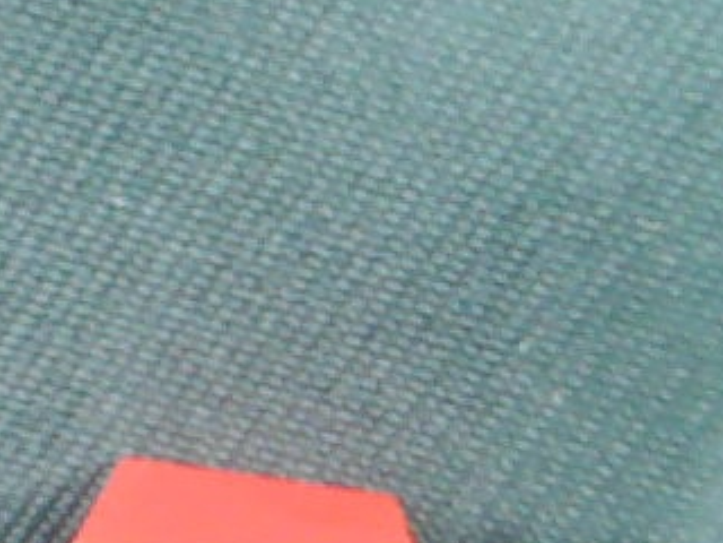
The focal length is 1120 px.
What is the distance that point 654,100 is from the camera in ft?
0.400

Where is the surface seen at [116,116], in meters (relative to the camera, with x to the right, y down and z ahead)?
(-0.026, -0.016, 0.116)

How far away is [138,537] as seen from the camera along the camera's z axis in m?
0.100

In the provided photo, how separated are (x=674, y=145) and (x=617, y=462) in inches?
1.36

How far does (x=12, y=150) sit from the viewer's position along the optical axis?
4.54 inches

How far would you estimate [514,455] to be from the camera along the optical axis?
124 millimetres

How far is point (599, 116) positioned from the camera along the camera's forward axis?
0.121 metres

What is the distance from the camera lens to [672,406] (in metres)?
0.126

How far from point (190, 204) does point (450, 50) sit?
0.103 ft

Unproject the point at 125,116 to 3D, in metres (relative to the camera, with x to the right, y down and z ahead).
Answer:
(-0.025, -0.016, 0.116)

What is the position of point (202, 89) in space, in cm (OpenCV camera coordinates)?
(-1.7, -1.9, 11.7)

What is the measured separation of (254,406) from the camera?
0.396ft

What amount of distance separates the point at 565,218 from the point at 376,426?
0.098 ft

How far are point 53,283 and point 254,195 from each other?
24 millimetres

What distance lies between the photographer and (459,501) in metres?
0.124

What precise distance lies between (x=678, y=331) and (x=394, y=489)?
3.5cm

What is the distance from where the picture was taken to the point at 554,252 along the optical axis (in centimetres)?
12.2
